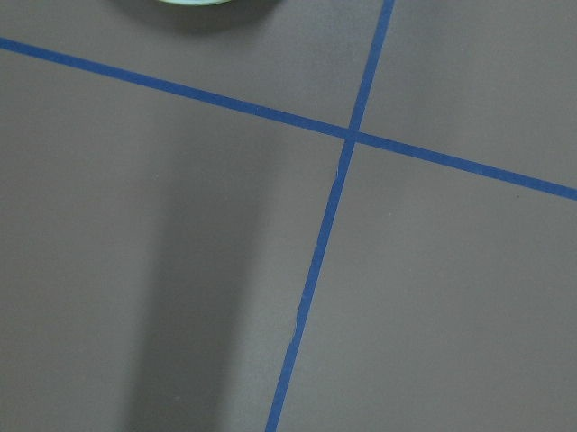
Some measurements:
Give me the range from the camera to the spot at (471, 363). [meters] Answer: Around 0.387 m.
What distance separates the spot at (382, 73) from the camera? [meters] Answer: Around 0.387 m.
How far is the spot at (471, 363) away from the spot at (565, 226)? [meters] Answer: Around 0.154 m.
how far away is the spot at (251, 162) from the camera in this shot
[meters] Answer: Around 0.390 m.
the depth at the spot at (565, 226)? [meters] Answer: Around 0.385 m.
